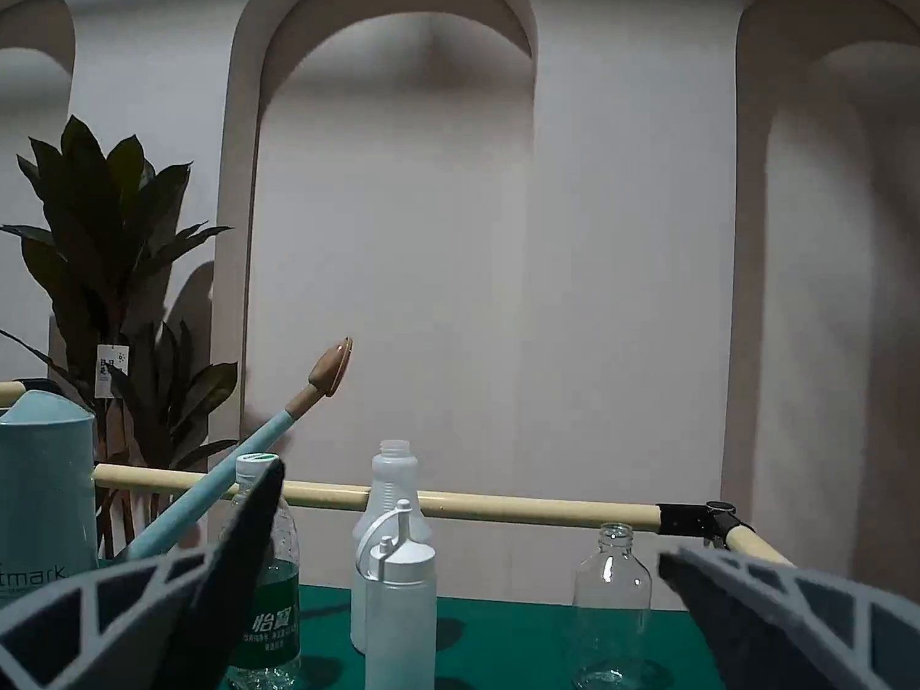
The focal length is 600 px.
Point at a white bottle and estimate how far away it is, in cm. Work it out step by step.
Location: (402, 582)
Edge pixels: (366, 612), (436, 611)
Apparent span = √((436 − 366)² + (612 − 611)²) = 70 px
Actual span ≈ 4.9 cm
Distance from the camera = focal length × actual span ÷ apparent span = 600 × 4.9 ÷ 70 = 42.0 cm
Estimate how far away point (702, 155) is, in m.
1.422
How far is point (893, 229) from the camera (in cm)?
157.5
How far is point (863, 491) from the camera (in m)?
1.593
